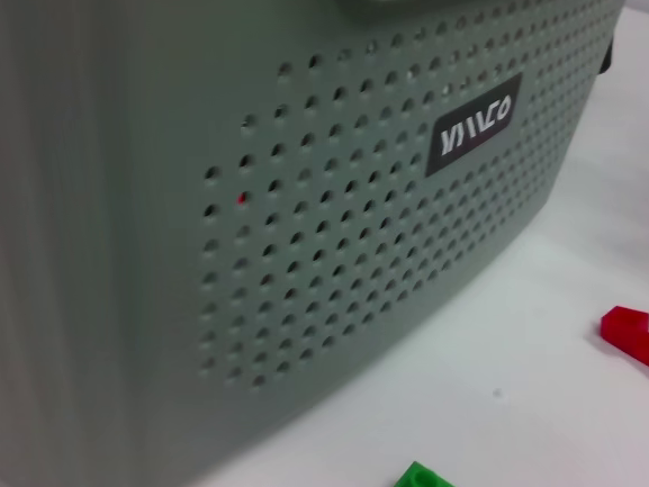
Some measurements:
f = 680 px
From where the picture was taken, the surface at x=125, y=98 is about 12.7 cm away.
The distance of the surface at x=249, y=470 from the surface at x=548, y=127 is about 19.6 cm.
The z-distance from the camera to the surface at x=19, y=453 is 18.9 cm.
